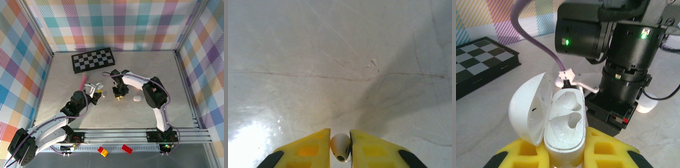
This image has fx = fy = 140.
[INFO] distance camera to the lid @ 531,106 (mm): 61
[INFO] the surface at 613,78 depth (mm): 183
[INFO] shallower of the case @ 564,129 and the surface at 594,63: case @ 564,129
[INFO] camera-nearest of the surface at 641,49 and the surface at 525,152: surface at 525,152
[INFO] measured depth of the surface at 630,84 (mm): 177
